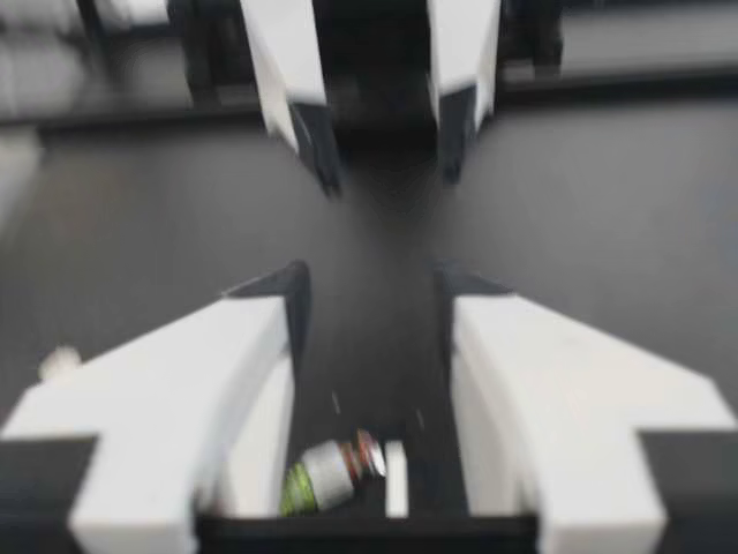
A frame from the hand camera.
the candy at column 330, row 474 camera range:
39.0 cm
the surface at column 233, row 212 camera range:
55.9 cm
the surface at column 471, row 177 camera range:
56.3 cm
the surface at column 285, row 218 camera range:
54.8 cm
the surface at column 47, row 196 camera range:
60.0 cm
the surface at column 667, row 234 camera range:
49.7 cm
